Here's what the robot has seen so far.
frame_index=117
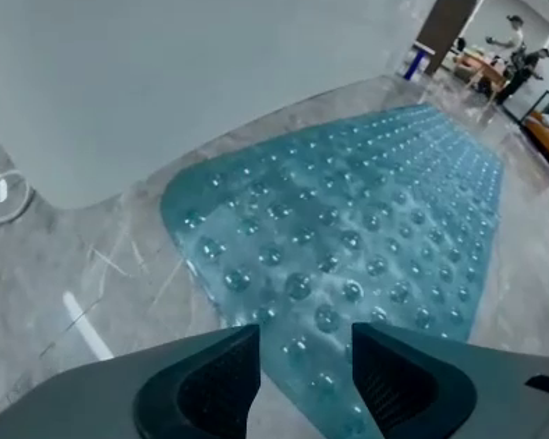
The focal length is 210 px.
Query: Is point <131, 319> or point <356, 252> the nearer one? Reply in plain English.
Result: That would be point <131, 319>.
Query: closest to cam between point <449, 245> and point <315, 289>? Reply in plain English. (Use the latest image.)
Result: Point <315, 289> is nearer.
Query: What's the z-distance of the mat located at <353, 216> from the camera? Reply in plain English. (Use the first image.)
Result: Close to 24.9 cm.
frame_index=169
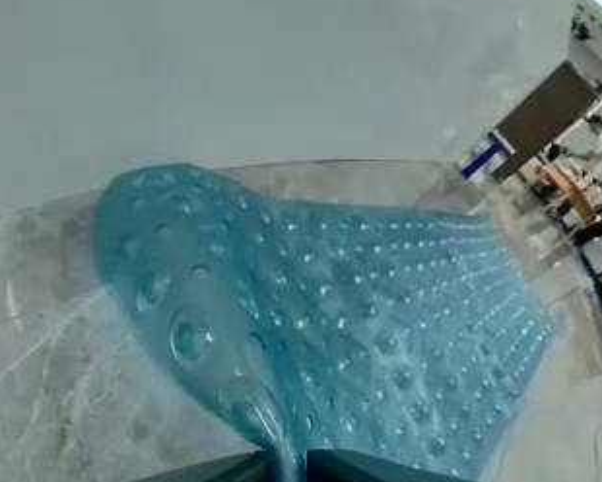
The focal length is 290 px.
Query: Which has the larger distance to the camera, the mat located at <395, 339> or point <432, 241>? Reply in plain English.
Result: point <432, 241>
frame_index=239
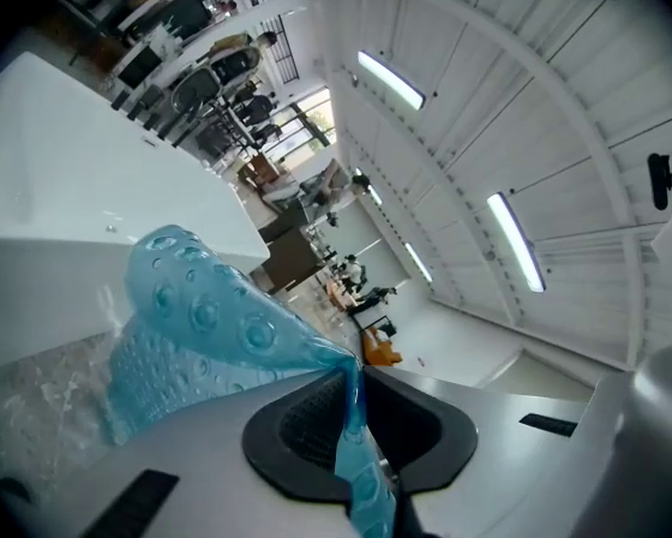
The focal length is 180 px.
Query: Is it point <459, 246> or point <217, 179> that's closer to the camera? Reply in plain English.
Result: It's point <217, 179>.
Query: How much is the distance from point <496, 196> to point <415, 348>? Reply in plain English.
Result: About 355.0 cm apart.
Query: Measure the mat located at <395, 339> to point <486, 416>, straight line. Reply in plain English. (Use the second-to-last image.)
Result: Just about 18.7 cm.
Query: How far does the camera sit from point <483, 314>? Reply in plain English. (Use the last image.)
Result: 294.0 cm or so.
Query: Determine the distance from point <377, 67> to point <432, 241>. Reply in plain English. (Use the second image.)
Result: Roughly 29.7 cm.
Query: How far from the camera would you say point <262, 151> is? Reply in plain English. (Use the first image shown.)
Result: Point <262, 151> sits about 29.1 cm away.
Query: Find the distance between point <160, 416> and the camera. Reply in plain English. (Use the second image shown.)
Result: Point <160, 416> sits about 14.8 cm away.
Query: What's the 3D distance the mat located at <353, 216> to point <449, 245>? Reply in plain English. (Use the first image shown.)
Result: Best guess: 16.9 cm.
